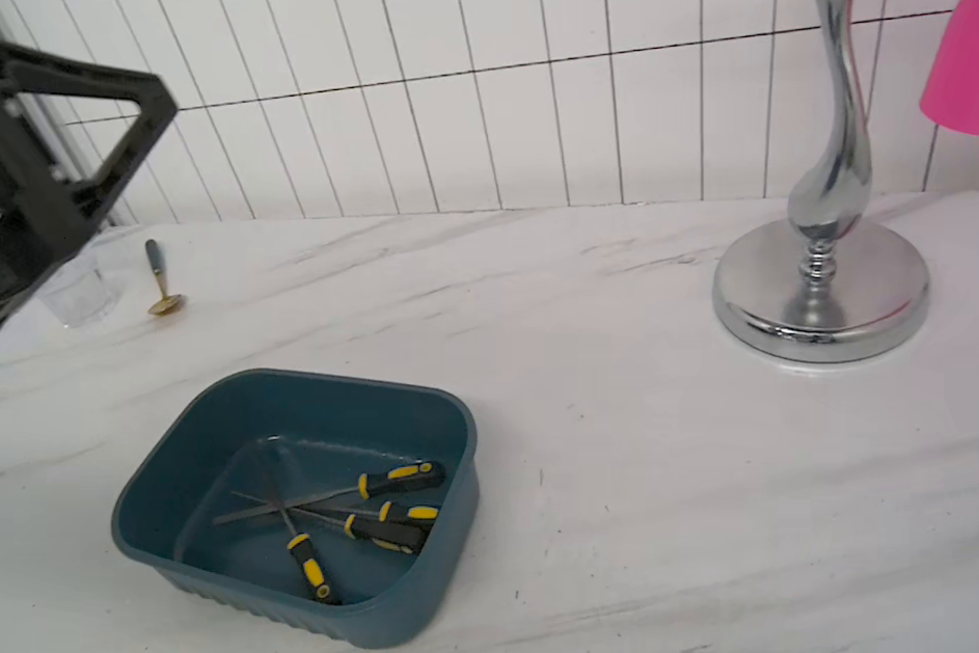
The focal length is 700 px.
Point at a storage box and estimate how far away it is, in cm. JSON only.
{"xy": [172, 442], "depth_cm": 53.0}
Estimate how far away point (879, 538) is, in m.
0.406
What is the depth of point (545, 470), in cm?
49.9
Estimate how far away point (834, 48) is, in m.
0.434
